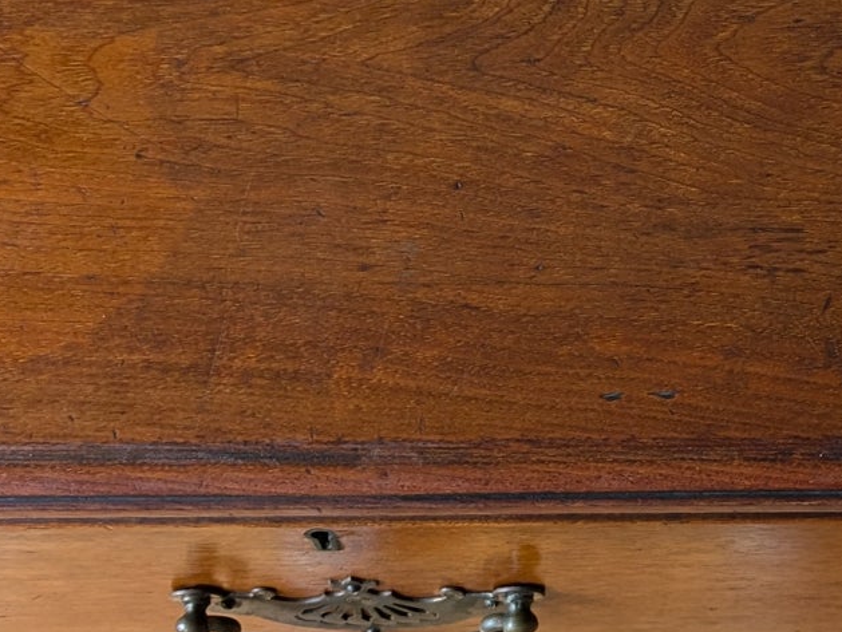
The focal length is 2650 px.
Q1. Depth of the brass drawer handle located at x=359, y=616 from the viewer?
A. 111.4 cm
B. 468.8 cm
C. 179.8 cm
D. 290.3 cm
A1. A

